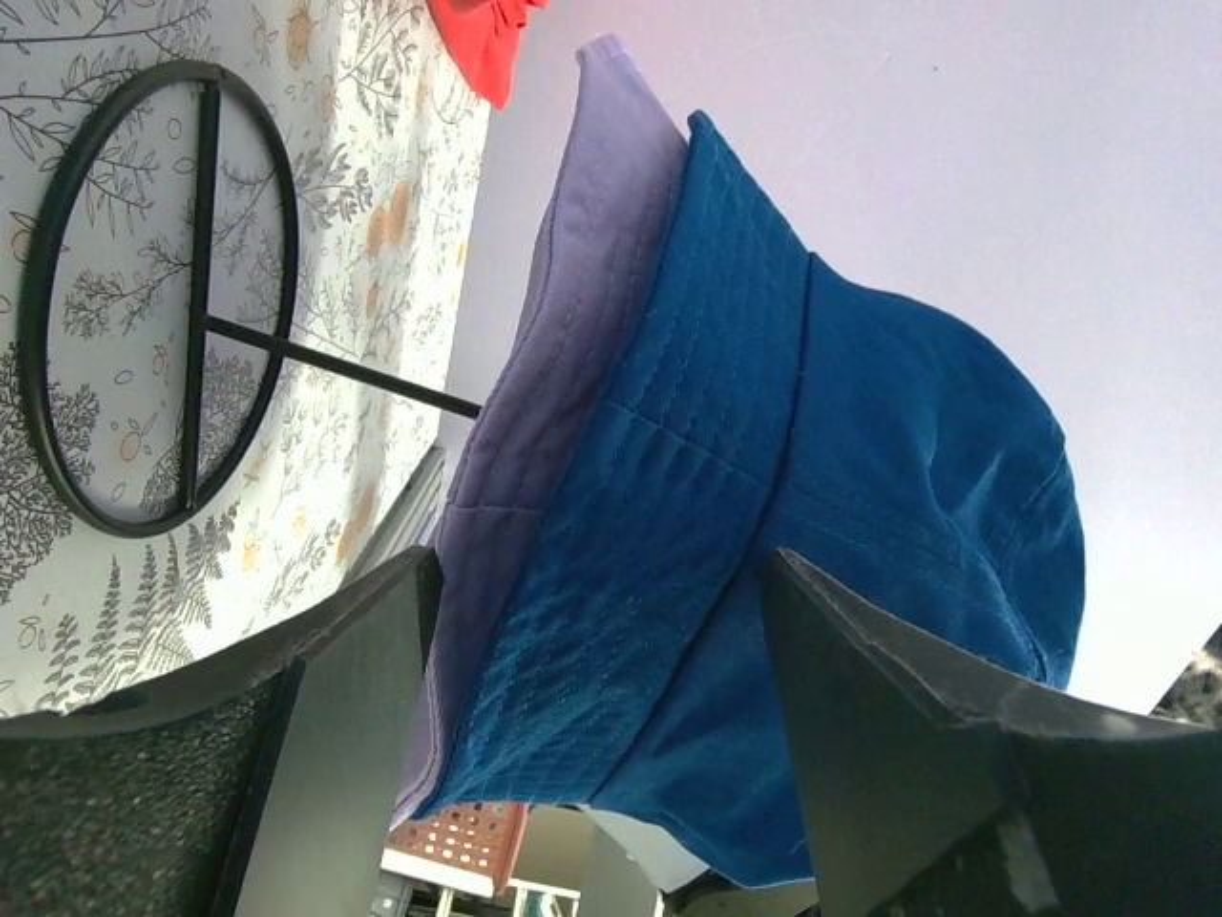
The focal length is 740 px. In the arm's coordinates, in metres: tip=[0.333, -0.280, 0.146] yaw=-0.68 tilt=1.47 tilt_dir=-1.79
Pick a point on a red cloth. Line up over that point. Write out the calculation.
Red cloth: pixel (482, 29)
Going straight down, the gripper lands at: (597, 559)
Gap right in the picture ≈ 0.128 m (as if seen from straight overhead; perspective puts the point's pixel left of the landing spot)
Gap up in the picture ≈ -0.410 m (as if seen from straight overhead; perspective puts the point's pixel above the landing spot)
Picture right, in the arm's axes = (cos(yaw), sin(yaw)) = (cos(-0.68), sin(-0.68)) = (0.778, -0.629)
Picture up, in the arm's axes = (-sin(yaw), cos(yaw)) = (0.629, 0.778)
Move = gap right × picture right + gap up × picture up = 0.128 × (0.778, -0.629) + (-0.410) × (0.629, 0.778) = (-0.158, -0.399) m
New position = tip + move = (0.333, -0.280) + (-0.158, -0.399) = (0.175, -0.679) m
Length of the move = √((-0.158)² + (-0.399)²) = 0.429 m
Lined up before the move (within 0.02 m)? 0.429 ≥ 0.02, so no
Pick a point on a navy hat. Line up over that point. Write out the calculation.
Navy hat: pixel (808, 411)
Going straight down, the gripper lands at: (597, 559)
Gap right in the picture ≈ 0.035 m
Gap up in the picture ≈ -0.015 m (as if seen from straight overhead; perspective puts the point's pixel above the landing spot)
Picture right, in the arm's axes = (cos(yaw), sin(yaw)) = (cos(-0.68), sin(-0.68)) = (0.778, -0.629)
Picture up, in the arm's axes = (-sin(yaw), cos(yaw)) = (0.629, 0.778)
Move = gap right × picture right + gap up × picture up = 0.035 × (0.778, -0.629) + (-0.015) × (0.629, 0.778) = (0.018, -0.034) m
New position = tip + move = (0.333, -0.280) + (0.018, -0.034) = (0.351, -0.314) m
Length of the move = √(0.018² + (-0.034)²) = 0.038 m
Lined up before the move (within 0.02 m)? 0.038 ≥ 0.02, so no
